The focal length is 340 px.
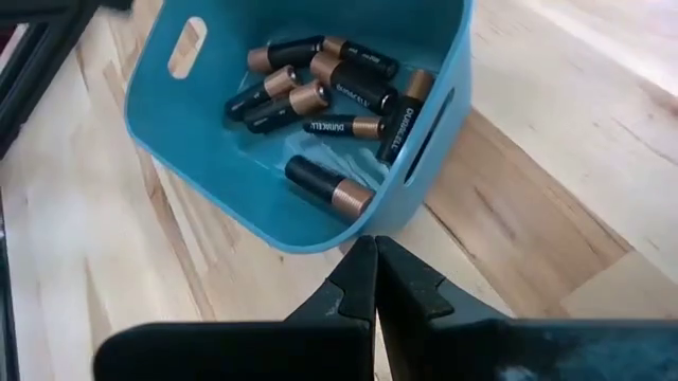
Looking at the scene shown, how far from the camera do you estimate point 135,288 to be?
0.24 m

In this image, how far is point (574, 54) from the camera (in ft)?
0.43

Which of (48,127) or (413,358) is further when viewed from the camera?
(48,127)

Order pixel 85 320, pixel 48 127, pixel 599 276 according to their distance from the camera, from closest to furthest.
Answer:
pixel 599 276, pixel 85 320, pixel 48 127

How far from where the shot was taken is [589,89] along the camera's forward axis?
0.414ft

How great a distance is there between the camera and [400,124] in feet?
0.47

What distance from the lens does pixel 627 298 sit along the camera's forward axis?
110 mm

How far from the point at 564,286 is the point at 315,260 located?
0.344 ft

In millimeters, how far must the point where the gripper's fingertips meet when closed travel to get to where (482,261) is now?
49

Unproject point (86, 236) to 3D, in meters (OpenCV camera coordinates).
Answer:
(-0.218, 0.038, 0.285)

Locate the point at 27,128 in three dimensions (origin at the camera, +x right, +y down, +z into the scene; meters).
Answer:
(-0.371, -0.072, 0.395)

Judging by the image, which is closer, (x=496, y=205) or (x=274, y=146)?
(x=496, y=205)

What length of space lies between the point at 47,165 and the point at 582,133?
0.45m

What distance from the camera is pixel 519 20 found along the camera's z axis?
14.3 centimetres

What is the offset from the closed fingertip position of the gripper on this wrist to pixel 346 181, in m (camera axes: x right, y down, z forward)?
(-0.010, -0.023, 0.042)

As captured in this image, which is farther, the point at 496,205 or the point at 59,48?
the point at 59,48

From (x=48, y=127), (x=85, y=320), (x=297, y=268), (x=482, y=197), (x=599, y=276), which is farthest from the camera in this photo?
(x=48, y=127)

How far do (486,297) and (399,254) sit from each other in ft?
0.20

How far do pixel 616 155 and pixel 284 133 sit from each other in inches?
5.77

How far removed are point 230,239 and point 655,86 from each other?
204 mm

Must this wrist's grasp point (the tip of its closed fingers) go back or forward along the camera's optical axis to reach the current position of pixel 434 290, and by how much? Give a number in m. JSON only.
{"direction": "back", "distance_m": 0.040}

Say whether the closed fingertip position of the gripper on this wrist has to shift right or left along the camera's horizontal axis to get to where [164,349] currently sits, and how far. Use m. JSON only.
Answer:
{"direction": "left", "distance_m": 0.029}

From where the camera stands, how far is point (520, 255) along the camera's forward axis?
127 millimetres

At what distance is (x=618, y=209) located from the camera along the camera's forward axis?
115mm

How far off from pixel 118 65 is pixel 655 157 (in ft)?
1.26

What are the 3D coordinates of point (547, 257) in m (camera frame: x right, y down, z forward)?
(0.072, 0.024, 0.123)

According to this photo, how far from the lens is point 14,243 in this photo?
0.35m
